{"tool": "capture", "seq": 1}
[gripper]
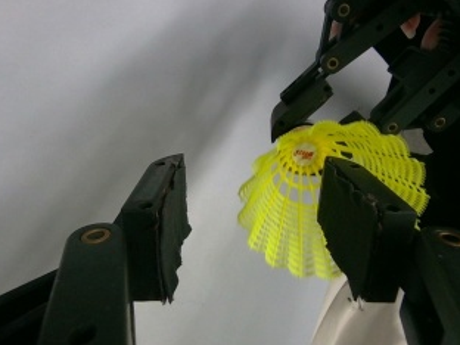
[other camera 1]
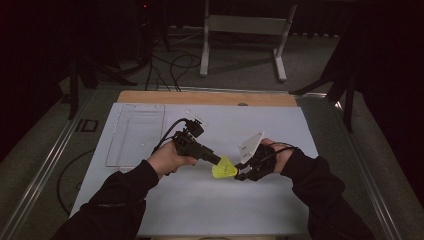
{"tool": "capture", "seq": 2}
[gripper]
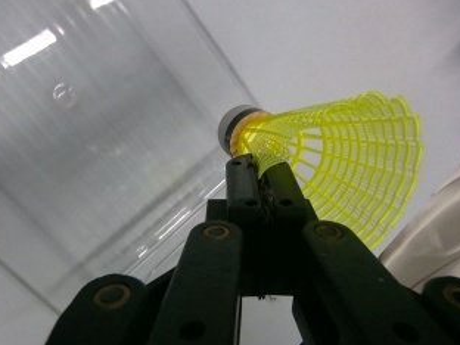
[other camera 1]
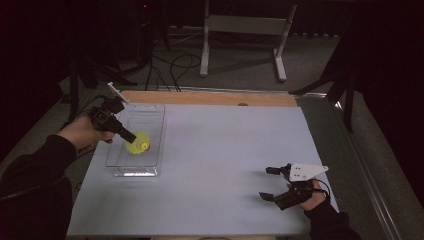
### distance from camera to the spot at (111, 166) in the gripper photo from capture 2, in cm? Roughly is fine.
23 centimeters

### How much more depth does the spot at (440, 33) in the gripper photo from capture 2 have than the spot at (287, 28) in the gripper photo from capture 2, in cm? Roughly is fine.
7 centimeters

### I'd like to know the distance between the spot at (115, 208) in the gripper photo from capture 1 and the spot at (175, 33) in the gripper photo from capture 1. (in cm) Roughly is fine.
17 centimeters

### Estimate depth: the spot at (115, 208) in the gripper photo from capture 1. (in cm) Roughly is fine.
21 centimeters

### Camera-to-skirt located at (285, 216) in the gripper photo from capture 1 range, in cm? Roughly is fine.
14 centimeters

